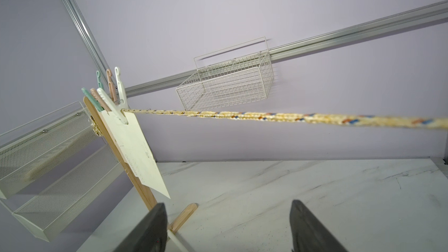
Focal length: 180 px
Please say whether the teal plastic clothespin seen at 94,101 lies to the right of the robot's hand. No
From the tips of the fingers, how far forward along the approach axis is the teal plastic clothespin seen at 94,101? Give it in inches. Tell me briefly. Something like 10.6 inches.
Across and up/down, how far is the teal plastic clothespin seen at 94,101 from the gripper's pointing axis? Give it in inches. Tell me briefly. Shift 10.7 inches to the left and 2.4 inches down.
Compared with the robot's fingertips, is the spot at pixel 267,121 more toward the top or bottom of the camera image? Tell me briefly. The spot at pixel 267,121 is nearer the top of the camera image than the robot's fingertips.
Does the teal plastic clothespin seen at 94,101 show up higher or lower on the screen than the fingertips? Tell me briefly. In the photo, the teal plastic clothespin seen at 94,101 appears higher than the fingertips.
